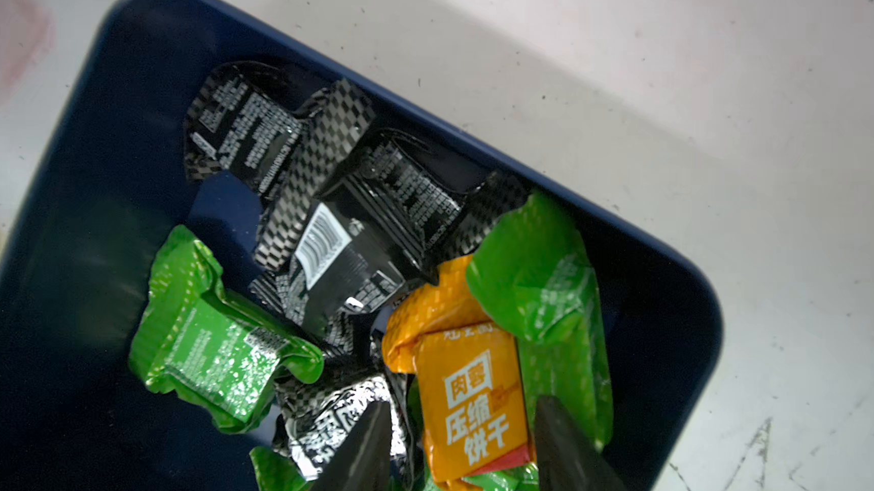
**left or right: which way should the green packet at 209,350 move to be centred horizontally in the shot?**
Right

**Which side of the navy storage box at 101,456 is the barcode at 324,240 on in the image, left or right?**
Right

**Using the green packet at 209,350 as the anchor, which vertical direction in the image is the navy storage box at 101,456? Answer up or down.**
Down

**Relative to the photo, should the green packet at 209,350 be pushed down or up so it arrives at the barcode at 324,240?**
Up

